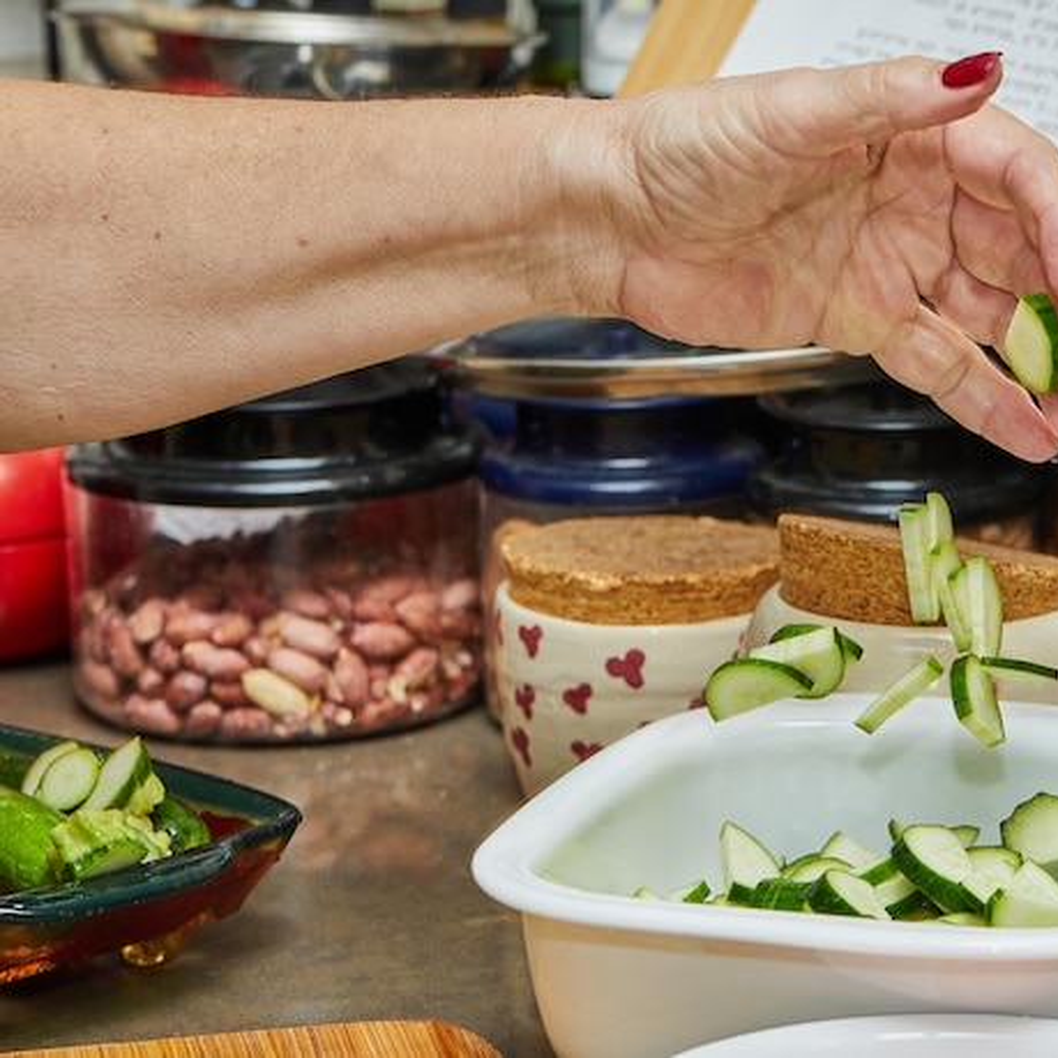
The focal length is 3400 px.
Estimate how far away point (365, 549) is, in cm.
140.0
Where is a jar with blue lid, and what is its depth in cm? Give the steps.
Pixel: (600, 439)
Edge pixels: (471, 413), (764, 450)
Size in the image = sqrt((764 - 471)**2 + (450 - 413)**2) = 295 px
True size ~ 12.0 cm
Depth = focal length * true size / size in the image = 3400 * 12.0 / 295 = 138.3 cm
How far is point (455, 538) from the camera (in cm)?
143.5
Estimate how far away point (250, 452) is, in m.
1.389
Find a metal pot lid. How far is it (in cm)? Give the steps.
Pixel: (630, 363)
Edge pixels: (436, 353), (874, 372)
Size in the image = sqrt((874 - 436)**2 + (372 - 353)**2) = 438 px
True size ~ 17.7 cm
Depth = focal length * true size / size in the image = 3400 * 17.7 / 438 = 137.4 cm
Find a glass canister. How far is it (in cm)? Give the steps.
Pixel: (280, 565)
Edge pixels: (72, 635), (478, 501)
Size in the image = sqrt((478 - 72)**2 + (635 - 501)**2) = 428 px
True size ~ 17.5 cm
Depth = focal length * true size / size in the image = 3400 * 17.5 / 428 = 139.0 cm
